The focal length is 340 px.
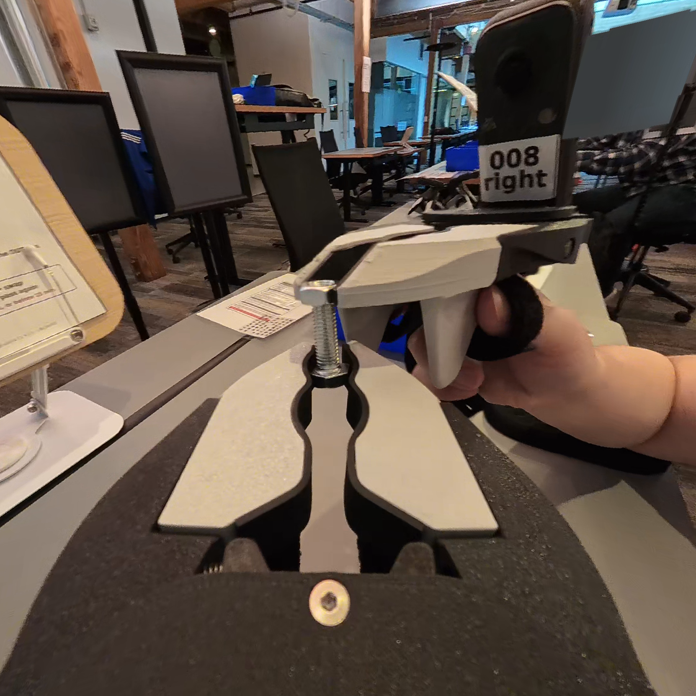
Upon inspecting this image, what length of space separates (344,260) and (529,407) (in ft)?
0.63

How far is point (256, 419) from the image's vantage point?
8.6 centimetres

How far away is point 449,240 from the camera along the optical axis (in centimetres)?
11.0

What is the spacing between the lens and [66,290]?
34.1cm

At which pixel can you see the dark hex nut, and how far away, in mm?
[328, 375], 111 mm

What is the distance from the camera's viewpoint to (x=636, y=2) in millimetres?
4940

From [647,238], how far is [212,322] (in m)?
2.20

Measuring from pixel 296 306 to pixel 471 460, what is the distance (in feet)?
2.14

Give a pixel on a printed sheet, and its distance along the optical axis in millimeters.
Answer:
(262,308), 703 millimeters

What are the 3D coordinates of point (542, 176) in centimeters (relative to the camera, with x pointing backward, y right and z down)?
(-18.1, 9.8, -8.7)

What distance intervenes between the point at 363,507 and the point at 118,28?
609.9cm

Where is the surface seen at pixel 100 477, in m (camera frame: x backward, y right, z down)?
(-0.347, -0.269, 0.141)

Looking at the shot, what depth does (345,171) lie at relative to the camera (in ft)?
14.49

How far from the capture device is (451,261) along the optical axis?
0.11 m

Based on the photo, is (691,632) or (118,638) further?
(691,632)

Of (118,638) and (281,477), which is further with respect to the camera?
(281,477)

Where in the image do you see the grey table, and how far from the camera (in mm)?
(140,382), 493 mm

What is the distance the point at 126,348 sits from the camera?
1.96 meters

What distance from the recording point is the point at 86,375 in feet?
1.66

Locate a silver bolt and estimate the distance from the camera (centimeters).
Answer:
(325, 334), 10.8 centimeters

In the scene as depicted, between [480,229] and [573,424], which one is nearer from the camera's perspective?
[480,229]
